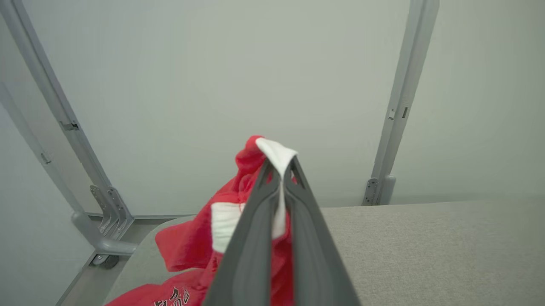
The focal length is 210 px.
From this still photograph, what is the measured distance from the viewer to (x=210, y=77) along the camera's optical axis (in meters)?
0.58

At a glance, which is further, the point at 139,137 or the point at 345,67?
the point at 139,137

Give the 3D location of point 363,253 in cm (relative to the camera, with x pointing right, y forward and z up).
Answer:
(16.1, 36.0, -19.1)

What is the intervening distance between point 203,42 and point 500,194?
1182mm

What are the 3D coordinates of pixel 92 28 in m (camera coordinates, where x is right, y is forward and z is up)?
(-0.465, 0.516, 0.304)

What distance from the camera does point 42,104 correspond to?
0.57 metres

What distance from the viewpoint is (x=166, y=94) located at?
1.972ft

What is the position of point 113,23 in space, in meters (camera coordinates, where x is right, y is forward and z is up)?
(-0.404, 0.510, 0.311)

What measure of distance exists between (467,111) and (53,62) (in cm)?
122.8

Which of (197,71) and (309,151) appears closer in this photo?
(197,71)

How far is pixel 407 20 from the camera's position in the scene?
498mm

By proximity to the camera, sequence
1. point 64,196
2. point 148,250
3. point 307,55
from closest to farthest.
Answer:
1. point 148,250
2. point 307,55
3. point 64,196

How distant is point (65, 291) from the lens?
0.58 m

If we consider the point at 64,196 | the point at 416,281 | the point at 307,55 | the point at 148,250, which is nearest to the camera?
the point at 416,281

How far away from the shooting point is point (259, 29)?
20.31 inches

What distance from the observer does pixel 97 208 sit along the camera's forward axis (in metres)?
0.78

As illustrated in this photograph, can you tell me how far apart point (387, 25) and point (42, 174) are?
3.291 ft

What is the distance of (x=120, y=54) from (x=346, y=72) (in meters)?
0.61

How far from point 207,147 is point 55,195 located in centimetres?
46.0

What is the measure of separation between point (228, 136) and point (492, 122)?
838 mm

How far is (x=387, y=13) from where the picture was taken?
49.1 centimetres

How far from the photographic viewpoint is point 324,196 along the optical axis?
2.568 feet

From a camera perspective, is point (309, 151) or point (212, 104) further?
point (309, 151)
